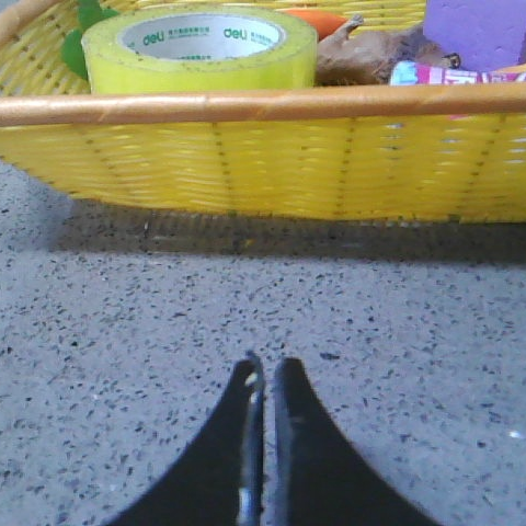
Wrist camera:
Does the yellow tape roll appear on the left or right relative to the tool tip? Tell me briefly.
Answer: That's left.
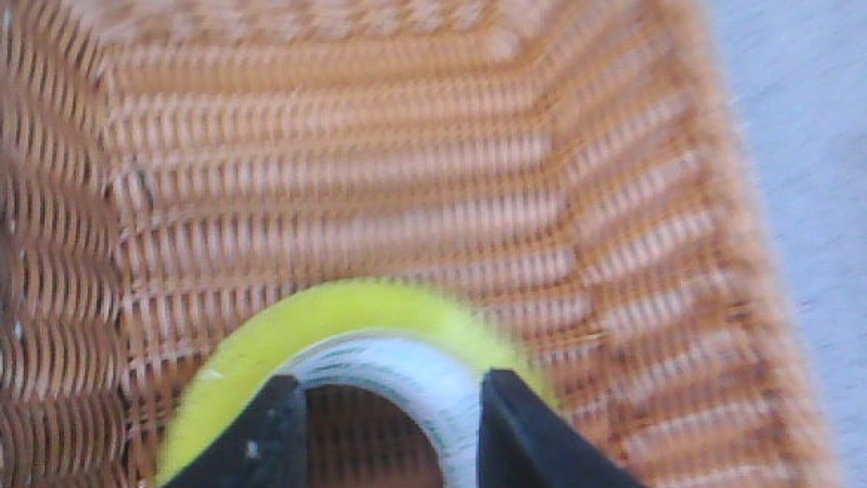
Does the brown wicker basket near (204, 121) appear on the left or right relative to the tool tip? Tell me briefly.
Answer: That's left.
